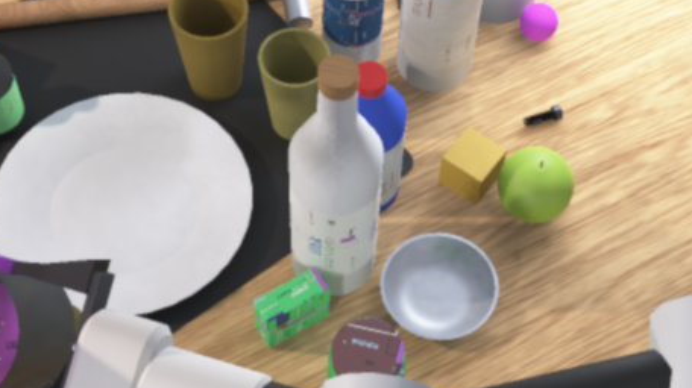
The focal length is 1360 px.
Q1. Depth of point (87, 128) from the viewer (m)?
A1. 1.31 m

Q2. Is it point (366, 234) or the ball at (539, 21) that's closer to the camera?
A2. point (366, 234)

Q3. How far from the camera would you say point (604, 340) is (m)?
A3. 1.22 m

Q4. If I'm looking through this camera, how far away is point (216, 12) (m)?
A4. 1.31 m

Q5. Please tell me the depth of point (279, 61) as seen from the camera. (in m)
A5. 1.29 m

